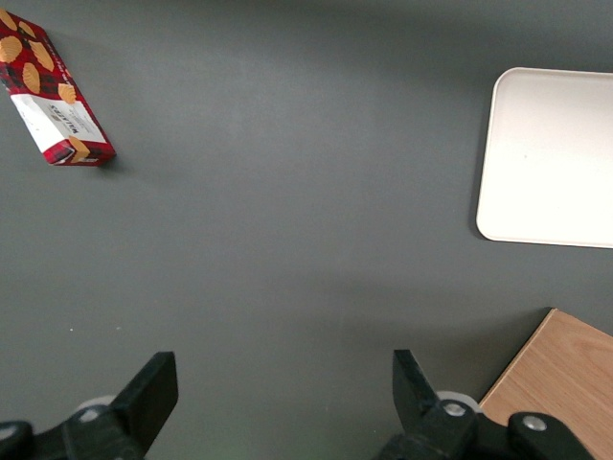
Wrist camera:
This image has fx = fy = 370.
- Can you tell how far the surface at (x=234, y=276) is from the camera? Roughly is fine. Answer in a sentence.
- In camera coordinates, the surface at (x=234, y=276) has a depth of 0.62 meters.
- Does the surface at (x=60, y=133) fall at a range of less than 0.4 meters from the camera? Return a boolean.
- False
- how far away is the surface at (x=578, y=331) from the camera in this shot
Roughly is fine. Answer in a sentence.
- Along the camera's viewing axis, the surface at (x=578, y=331) is 0.55 meters out.
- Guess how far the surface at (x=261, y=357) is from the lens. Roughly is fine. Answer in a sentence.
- Relative to the camera, the surface at (x=261, y=357) sits at a depth of 0.65 meters.
